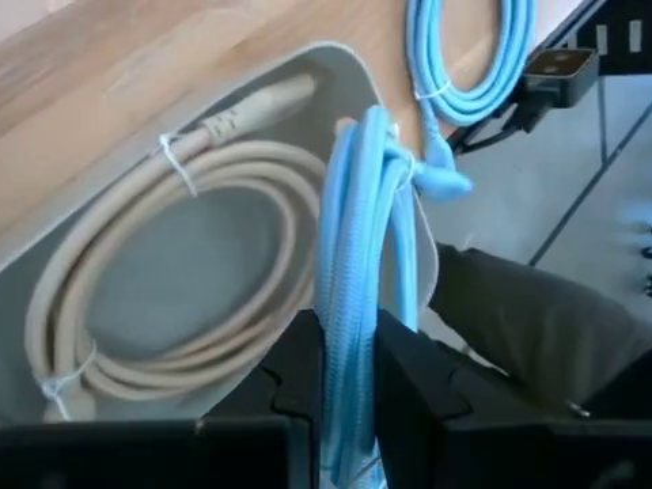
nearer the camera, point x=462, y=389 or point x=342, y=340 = Point x=462, y=389
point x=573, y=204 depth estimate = 205 centimeters
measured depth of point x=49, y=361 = 17 centimeters
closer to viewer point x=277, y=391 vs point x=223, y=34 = Point x=277, y=391
